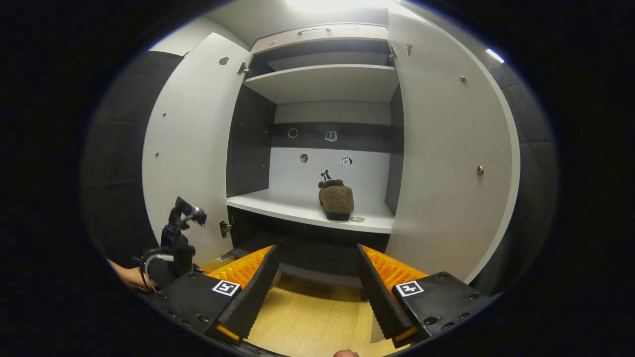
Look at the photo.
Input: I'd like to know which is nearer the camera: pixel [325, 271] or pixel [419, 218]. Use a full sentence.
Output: Between pixel [325, 271] and pixel [419, 218], the one closer to the camera is pixel [419, 218].
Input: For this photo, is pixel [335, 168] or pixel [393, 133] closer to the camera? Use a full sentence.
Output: From the camera's viewpoint, the closer of pixel [335, 168] and pixel [393, 133] is pixel [393, 133].
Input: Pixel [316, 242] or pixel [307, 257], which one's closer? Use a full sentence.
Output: Looking at pixel [307, 257] and pixel [316, 242], the camera sits closer to pixel [307, 257].
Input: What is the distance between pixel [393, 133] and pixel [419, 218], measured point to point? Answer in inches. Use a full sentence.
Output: As the crow flies, pixel [393, 133] to pixel [419, 218] is 15.6in.
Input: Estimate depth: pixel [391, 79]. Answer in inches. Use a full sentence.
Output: From the viewpoint of this photo, pixel [391, 79] is 13.2in away.
